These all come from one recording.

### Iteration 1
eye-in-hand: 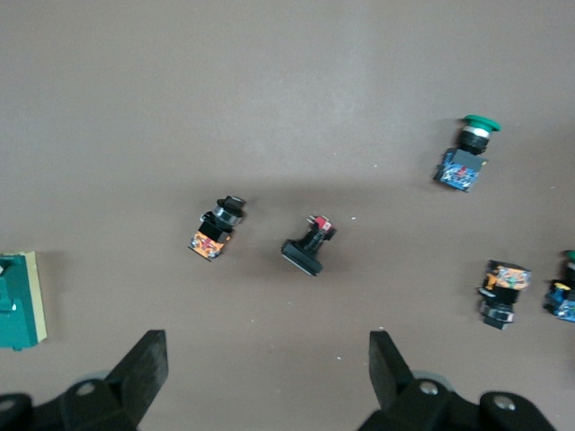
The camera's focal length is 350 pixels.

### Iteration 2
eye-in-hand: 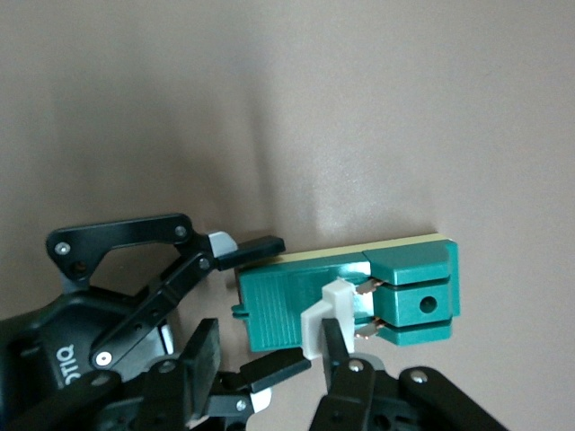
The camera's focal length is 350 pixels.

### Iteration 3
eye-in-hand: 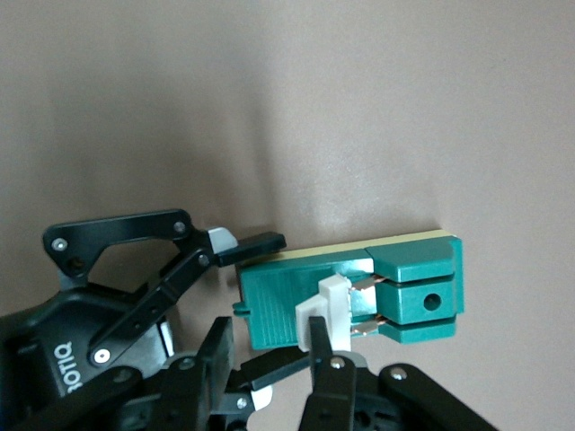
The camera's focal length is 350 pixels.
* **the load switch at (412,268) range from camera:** 16.4 cm
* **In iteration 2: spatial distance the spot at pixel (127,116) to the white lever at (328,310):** 15.0 cm
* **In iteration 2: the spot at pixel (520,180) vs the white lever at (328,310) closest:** the white lever at (328,310)
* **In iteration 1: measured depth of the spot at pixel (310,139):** 40.3 cm
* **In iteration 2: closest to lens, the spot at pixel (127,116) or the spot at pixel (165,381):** the spot at pixel (165,381)
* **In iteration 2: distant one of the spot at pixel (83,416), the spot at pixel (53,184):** the spot at pixel (53,184)
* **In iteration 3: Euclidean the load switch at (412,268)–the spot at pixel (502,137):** 10.7 cm
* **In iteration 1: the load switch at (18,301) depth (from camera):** 42.4 cm
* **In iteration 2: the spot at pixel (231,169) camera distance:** 20.1 cm
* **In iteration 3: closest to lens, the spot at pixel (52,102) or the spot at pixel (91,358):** the spot at pixel (91,358)
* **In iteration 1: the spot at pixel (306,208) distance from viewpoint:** 41.7 cm
